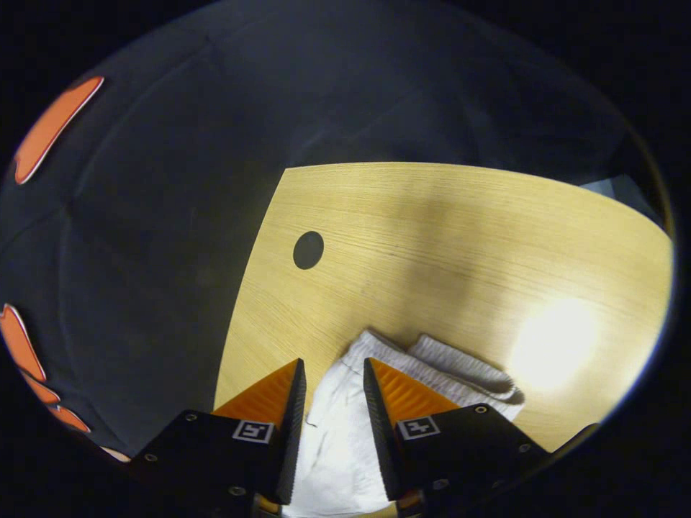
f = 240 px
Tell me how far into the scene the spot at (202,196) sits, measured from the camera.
27.6 cm
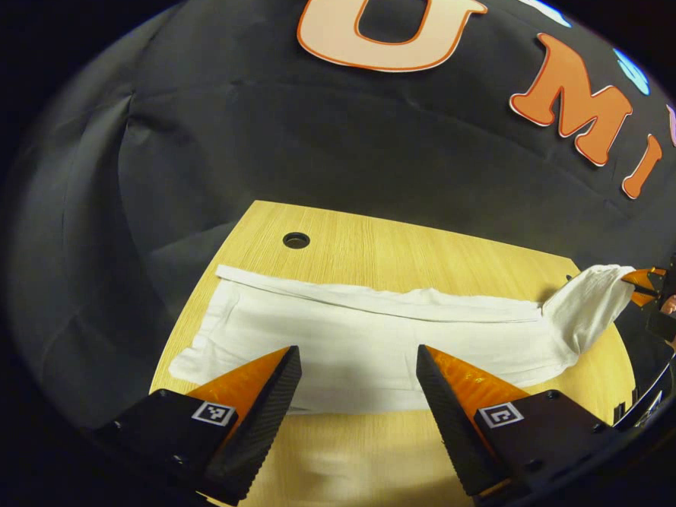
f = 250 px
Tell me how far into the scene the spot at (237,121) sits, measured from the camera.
40.6 cm
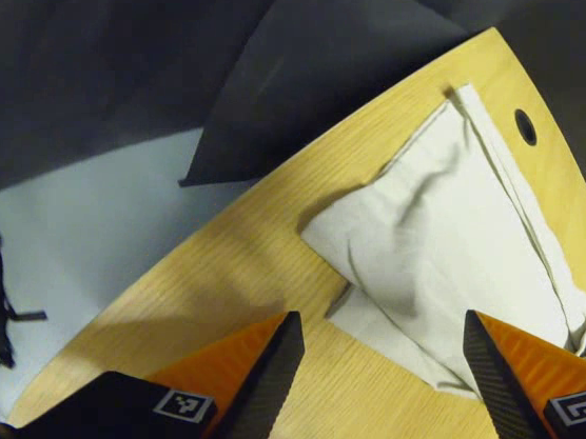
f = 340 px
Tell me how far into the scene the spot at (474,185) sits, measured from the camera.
25.7 cm
